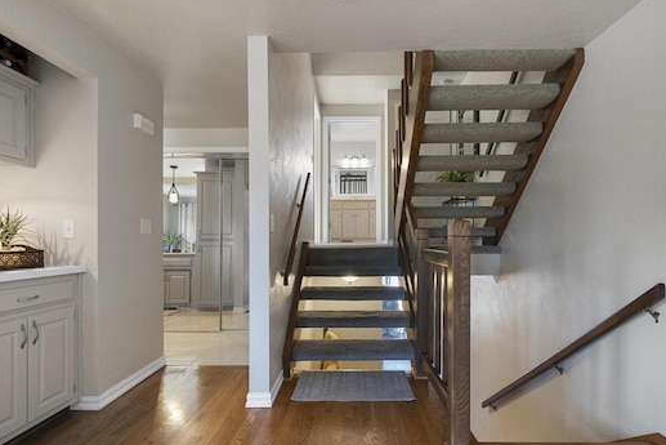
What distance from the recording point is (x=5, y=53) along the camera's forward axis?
2.46 metres

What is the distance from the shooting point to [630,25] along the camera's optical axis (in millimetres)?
2305

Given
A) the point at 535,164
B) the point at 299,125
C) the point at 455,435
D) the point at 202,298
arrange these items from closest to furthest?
the point at 455,435 → the point at 535,164 → the point at 299,125 → the point at 202,298

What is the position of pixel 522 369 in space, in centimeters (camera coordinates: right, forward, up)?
(165, 352, -128)

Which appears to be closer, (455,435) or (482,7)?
(455,435)

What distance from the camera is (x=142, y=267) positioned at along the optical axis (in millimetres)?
3272

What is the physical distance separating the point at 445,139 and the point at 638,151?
132 centimetres

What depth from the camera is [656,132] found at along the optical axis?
82.2 inches

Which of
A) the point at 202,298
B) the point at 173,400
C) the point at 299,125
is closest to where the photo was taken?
the point at 173,400

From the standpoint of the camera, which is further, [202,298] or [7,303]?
[202,298]

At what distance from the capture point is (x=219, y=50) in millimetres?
2949

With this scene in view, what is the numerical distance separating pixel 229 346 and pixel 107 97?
8.56 ft

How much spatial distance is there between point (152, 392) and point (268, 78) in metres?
2.30

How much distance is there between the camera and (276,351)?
2.87 meters

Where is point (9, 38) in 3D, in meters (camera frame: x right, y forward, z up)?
(-1.65, 2.23, 0.94)

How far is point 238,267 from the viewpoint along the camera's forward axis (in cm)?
537

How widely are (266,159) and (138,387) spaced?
1934 mm

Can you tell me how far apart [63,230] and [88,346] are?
753 millimetres

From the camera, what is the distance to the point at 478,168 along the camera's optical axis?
3.39 m

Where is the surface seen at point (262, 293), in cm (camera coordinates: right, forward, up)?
(-45, 263, -45)

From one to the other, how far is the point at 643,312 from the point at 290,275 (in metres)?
2.45

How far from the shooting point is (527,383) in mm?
3306

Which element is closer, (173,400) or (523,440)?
(173,400)
